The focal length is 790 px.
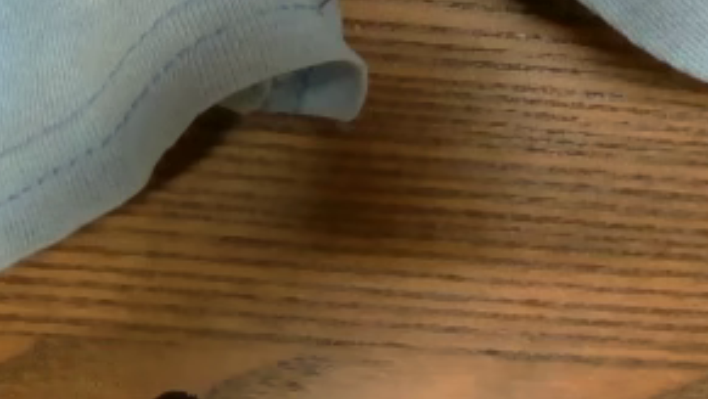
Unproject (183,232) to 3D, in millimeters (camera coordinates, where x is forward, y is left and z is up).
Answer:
(144, 29, -6)

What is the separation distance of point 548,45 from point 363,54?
0.106 ft

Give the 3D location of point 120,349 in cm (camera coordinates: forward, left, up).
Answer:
(14.8, 4.1, -2.6)

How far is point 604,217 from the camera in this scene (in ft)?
0.45

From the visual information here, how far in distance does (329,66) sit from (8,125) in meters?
0.05

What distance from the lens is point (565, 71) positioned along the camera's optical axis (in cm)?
13.4

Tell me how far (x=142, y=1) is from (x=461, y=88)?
55 millimetres

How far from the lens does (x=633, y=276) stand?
0.14m

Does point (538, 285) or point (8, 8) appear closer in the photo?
point (8, 8)

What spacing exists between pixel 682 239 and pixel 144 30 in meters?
0.10

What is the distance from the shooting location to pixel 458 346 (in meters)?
0.14

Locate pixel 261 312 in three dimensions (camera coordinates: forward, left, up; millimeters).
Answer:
(145, 16, -20)

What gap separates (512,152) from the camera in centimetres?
13.7

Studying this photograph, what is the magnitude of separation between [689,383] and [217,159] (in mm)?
94

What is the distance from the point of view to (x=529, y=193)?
0.14 m

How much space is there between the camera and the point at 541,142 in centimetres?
13.6

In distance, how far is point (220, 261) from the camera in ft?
0.47

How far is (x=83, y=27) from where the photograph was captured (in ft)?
0.38

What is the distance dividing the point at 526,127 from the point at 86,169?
0.234 ft

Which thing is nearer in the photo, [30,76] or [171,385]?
[30,76]
